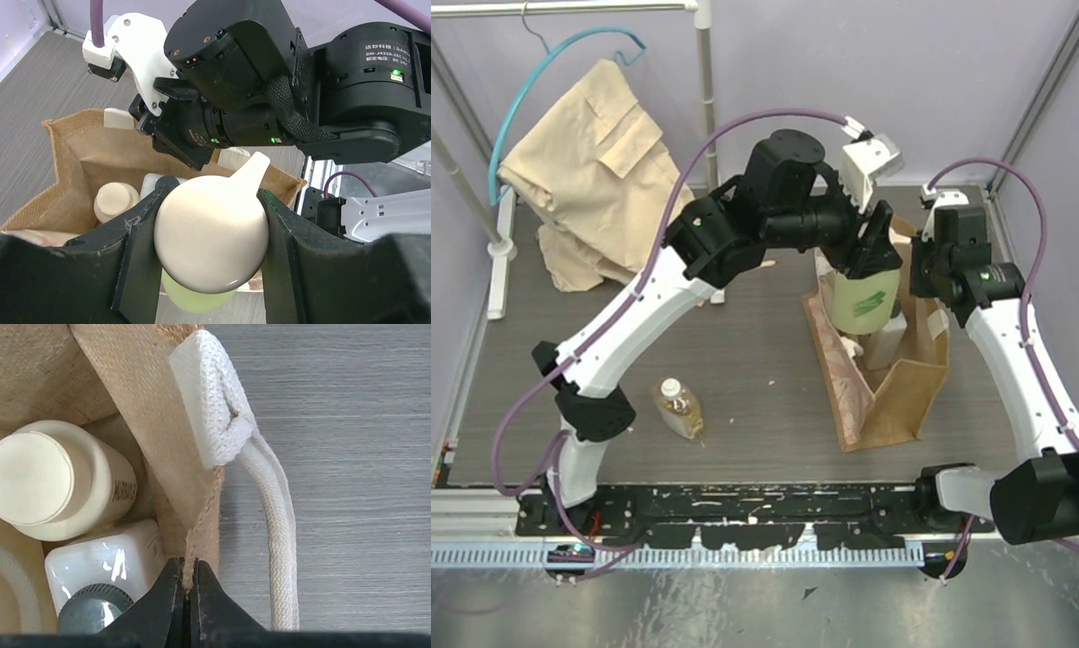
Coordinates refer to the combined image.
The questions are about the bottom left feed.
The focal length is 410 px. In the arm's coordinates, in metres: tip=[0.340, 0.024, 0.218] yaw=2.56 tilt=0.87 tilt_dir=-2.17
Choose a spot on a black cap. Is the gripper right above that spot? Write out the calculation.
Black cap: at (88, 612)
Going straight down, the gripper lands at: (186, 538)
Offset right in the image ≈ -0.044 m
Offset up in the image ≈ -0.023 m
Image right, in the arm's axes = (cos(yaw), sin(yaw)) = (cos(2.56), sin(2.56)) = (-0.836, 0.549)
Image up, in the arm's axes = (-sin(yaw), cos(yaw)) = (-0.549, -0.836)
Move = offset right * image right + offset up * image up = -0.044 * (-0.836, 0.549) + (-0.023) * (-0.549, -0.836) = (0.049, -0.005) m
Target = tip + move = (0.340, 0.024) + (0.049, -0.005) = (0.389, 0.019) m
Length of the move = sqrt(0.049^2 + (-0.005)^2) = 0.049 m
Lined up (within 0.02 m)? 0.049 >= 0.02, so no
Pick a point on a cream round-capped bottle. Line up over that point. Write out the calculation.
Cream round-capped bottle: at (45, 479)
Going straight down, the gripper lands at: (186, 538)
Offset right in the image ≈ -0.069 m
Offset up in the image ≈ 0.037 m
Image right, in the arm's axes = (cos(yaw), sin(yaw)) = (cos(2.56), sin(2.56)) = (-0.836, 0.549)
Image up, in the arm's axes = (-sin(yaw), cos(yaw)) = (-0.549, -0.836)
Move = offset right * image right + offset up * image up = -0.069 * (-0.836, 0.549) + 0.037 * (-0.549, -0.836) = (0.037, -0.069) m
Target = tip + move = (0.340, 0.024) + (0.037, -0.069) = (0.377, -0.045) m
Length of the move = sqrt(0.037^2 + (-0.069)^2) = 0.078 m
Lined up to begin with (within 0.02 m)? 0.078 >= 0.02, so no
